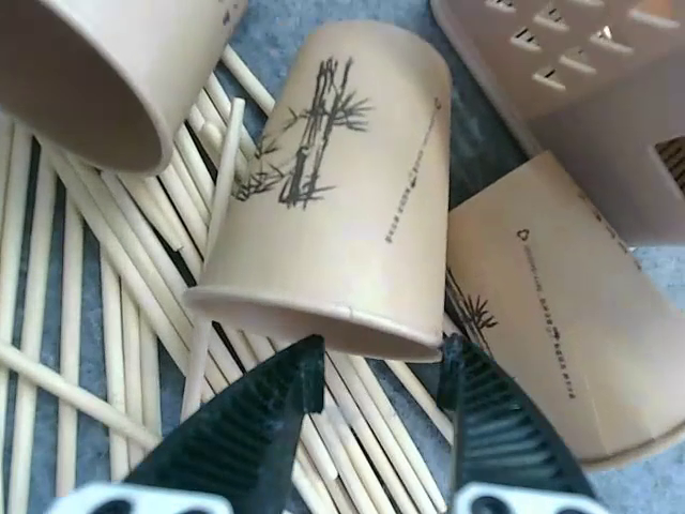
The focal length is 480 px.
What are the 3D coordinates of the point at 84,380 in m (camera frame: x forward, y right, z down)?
(0.168, -0.094, 0.043)

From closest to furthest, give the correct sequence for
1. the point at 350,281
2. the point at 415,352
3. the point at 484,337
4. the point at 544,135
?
the point at 350,281, the point at 415,352, the point at 484,337, the point at 544,135

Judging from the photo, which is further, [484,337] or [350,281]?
[484,337]

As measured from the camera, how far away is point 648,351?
0.141 meters

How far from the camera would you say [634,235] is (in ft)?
0.607

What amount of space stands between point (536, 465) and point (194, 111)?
0.503 feet

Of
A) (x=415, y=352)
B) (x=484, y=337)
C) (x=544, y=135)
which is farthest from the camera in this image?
(x=544, y=135)

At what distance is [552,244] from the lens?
14.7 centimetres

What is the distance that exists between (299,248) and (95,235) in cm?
9.2

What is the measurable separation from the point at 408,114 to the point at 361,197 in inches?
1.20

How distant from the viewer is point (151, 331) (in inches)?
6.64

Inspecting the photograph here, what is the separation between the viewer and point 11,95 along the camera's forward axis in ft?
0.461

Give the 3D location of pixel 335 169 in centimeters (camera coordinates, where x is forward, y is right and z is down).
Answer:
(11.8, -0.5, -2.2)

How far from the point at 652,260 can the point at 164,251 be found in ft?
0.682

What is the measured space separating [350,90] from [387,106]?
0.011m

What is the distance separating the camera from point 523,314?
0.148 m

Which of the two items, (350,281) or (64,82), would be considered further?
(64,82)

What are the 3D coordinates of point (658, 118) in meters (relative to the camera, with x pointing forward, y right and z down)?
(0.143, 0.090, -0.041)

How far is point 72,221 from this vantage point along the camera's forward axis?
165 millimetres

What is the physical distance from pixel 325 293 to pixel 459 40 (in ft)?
0.452

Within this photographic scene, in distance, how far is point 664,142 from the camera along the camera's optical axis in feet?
0.505

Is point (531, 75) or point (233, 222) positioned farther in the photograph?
point (531, 75)

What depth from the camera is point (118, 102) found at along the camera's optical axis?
158mm
